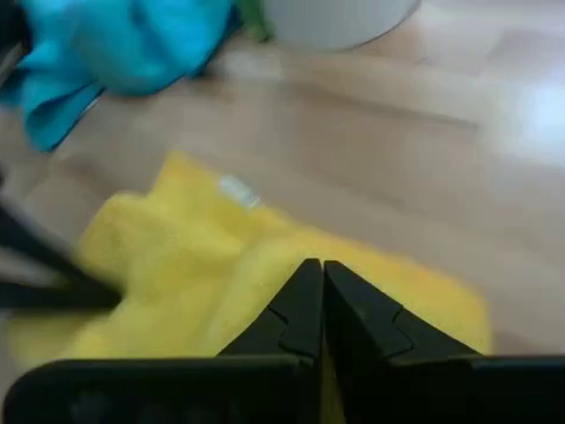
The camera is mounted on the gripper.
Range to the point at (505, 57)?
Roughly 189 millimeters
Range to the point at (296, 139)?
Roughly 199 millimeters
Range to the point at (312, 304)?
Roughly 77 millimeters
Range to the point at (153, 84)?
Roughly 260 millimeters
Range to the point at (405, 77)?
Roughly 201 millimeters
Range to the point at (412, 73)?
Roughly 201 millimeters
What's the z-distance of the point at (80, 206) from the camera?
Roughly 219 millimeters
